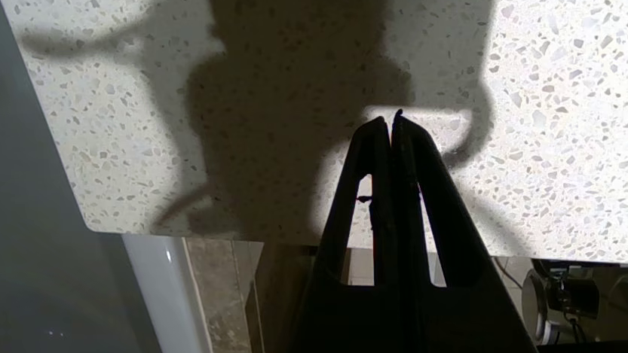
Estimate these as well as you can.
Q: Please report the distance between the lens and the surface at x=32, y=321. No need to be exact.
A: 123 centimeters.
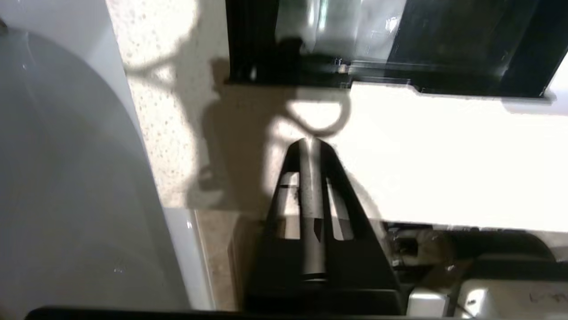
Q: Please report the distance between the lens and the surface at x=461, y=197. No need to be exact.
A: 29 centimeters.
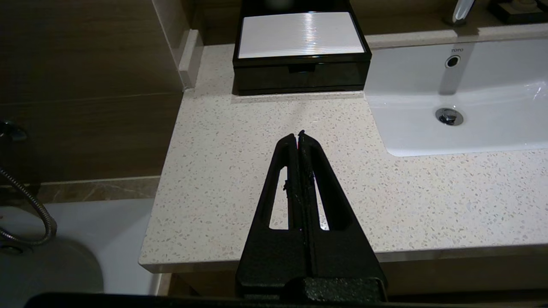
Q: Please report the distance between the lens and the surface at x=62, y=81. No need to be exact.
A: 47 centimeters.
